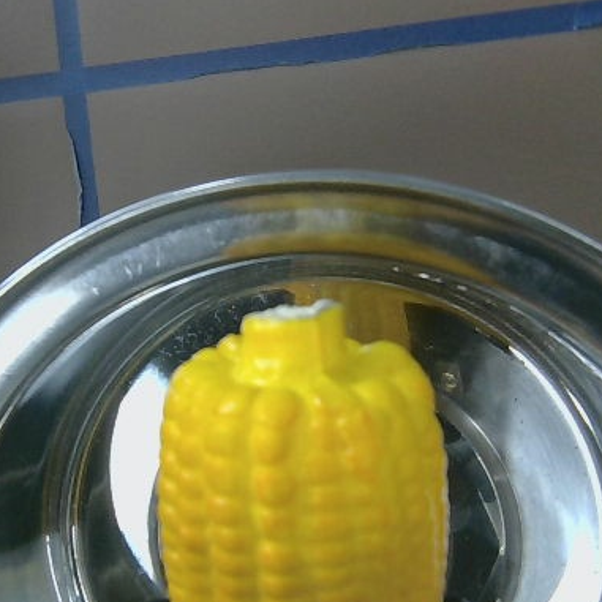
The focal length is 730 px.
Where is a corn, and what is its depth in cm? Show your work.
Position in the image: (301, 517)
Edge pixels: (160, 526), (446, 526)
Apparent size = 446 - 160 = 286 px
Physical size ≈ 5.4 cm
Depth = focal length · physical size / apparent size = 730 · 5.4 / 286 = 13.8 cm
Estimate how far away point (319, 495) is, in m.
0.12
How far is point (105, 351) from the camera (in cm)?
21.1
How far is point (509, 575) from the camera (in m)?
0.25
